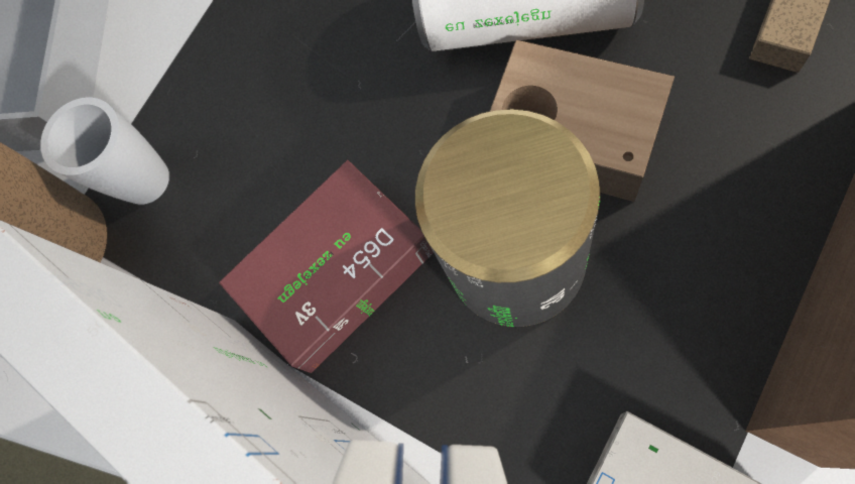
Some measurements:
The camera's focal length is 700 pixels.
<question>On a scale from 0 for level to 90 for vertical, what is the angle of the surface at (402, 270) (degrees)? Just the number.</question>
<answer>90</answer>
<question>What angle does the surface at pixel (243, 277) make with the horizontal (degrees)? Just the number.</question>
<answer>0</answer>
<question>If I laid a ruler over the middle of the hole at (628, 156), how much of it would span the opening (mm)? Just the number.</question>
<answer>5</answer>
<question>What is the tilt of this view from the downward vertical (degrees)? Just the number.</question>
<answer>19</answer>
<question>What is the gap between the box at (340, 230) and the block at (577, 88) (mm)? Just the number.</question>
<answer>58</answer>
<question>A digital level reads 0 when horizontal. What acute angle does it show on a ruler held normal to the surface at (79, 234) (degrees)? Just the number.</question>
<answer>2</answer>
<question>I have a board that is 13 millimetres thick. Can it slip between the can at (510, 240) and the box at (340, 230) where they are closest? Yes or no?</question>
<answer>No</answer>
